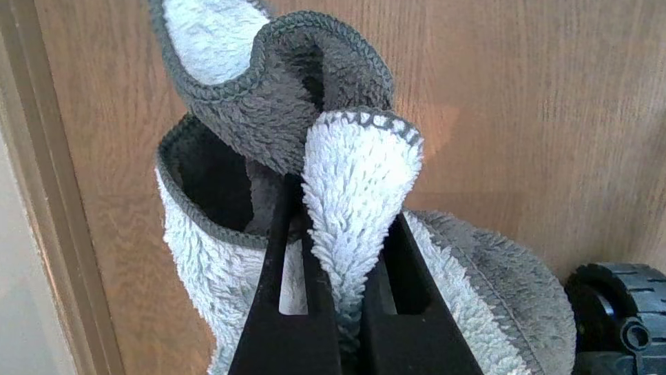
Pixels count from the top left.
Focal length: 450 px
The camera sees the point at (77, 174) at a depth of 18.5 inches.
The estimated depth of the point at (509, 78) from the camera is 18.0 inches.
The distance from the camera to the point at (629, 368) is 15.1 inches.
